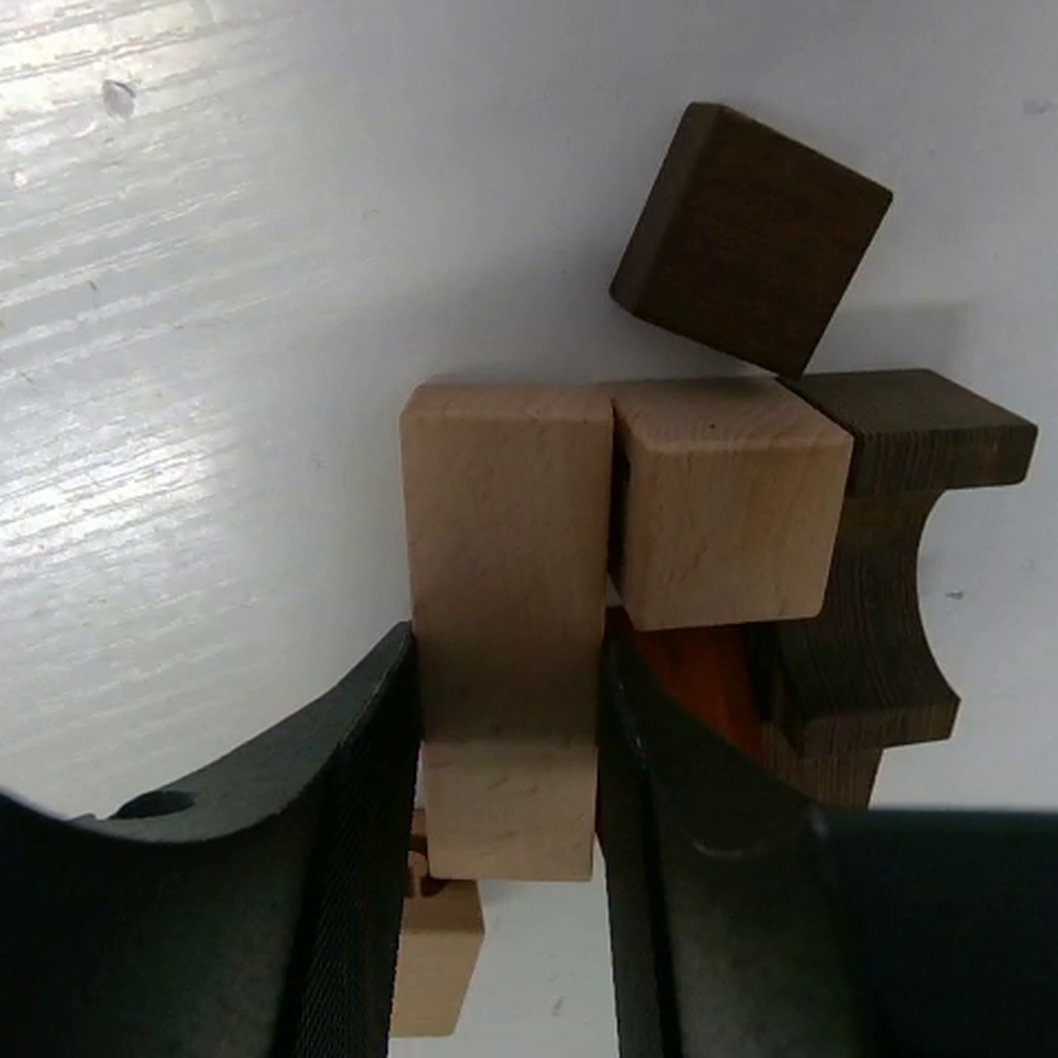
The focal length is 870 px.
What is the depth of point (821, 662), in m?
0.151
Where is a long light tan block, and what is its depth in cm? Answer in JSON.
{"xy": [508, 463], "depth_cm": 12.2}
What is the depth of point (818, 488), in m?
0.120
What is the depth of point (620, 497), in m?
0.127
